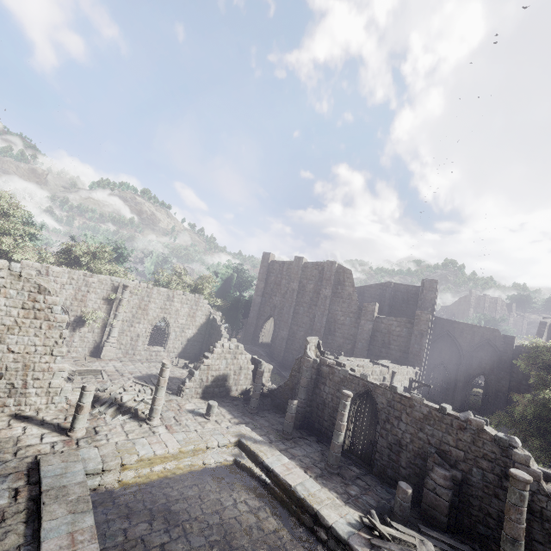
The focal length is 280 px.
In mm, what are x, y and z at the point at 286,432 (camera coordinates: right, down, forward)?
(648, 9455, 16578)

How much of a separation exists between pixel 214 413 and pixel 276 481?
6121 millimetres

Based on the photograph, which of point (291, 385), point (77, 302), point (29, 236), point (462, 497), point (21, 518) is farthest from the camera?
point (29, 236)

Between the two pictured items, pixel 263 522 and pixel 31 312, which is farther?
pixel 31 312

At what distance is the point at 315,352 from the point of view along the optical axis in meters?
20.1

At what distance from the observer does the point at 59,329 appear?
14078 millimetres

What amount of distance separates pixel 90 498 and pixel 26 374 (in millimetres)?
7894

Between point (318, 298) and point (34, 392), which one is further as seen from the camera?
point (318, 298)

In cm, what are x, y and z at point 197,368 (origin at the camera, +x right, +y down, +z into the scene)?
(-551, 660, 1947)

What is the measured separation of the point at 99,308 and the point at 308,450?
19945mm

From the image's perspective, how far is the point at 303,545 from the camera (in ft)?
31.8

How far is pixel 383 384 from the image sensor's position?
15883 millimetres

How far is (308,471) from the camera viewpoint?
533 inches

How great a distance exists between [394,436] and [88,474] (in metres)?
14.1

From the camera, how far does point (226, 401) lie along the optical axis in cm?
2019

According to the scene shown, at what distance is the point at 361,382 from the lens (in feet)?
54.9

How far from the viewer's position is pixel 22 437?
11.6 m

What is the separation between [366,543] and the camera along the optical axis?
9.62m

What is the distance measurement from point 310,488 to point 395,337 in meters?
18.9

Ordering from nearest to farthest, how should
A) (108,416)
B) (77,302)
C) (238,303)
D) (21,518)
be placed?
1. (21,518)
2. (108,416)
3. (77,302)
4. (238,303)

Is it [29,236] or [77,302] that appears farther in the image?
[29,236]

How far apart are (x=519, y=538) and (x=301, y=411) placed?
11242 mm

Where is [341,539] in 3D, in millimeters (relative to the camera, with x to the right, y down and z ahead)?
(2333, 9346, 9758)
